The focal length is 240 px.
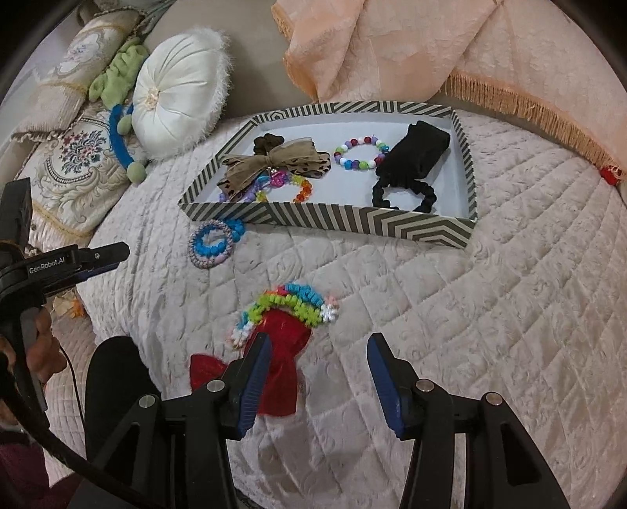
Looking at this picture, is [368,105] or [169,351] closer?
[169,351]

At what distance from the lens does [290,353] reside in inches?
5.79

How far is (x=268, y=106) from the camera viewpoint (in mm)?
490

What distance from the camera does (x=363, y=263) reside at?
0.19 meters

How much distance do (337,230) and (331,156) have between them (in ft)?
0.42

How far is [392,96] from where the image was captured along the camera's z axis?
1.038ft

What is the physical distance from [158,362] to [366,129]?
39.2 cm

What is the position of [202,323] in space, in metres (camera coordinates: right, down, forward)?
(-0.103, 0.041, 0.202)

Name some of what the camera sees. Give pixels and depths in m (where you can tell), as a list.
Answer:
- black scrunchie [403,193]: 0.217 m
- bright multicoloured bracelet [292,303]
- brown bow [270,165]: 0.268 m
- red bow [283,352]: 0.144 m

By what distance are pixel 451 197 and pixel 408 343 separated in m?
0.15

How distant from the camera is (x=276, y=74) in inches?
15.91

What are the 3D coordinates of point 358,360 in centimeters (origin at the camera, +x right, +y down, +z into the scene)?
(2.9, 5.6, 15.4)

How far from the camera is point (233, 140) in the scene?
1.061ft

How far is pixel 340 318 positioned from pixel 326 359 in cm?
3.2

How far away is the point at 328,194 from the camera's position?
241 millimetres

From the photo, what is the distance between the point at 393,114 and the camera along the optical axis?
27.8 cm

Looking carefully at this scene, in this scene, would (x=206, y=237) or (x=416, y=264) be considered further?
(x=206, y=237)

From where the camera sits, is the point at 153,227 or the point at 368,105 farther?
the point at 153,227
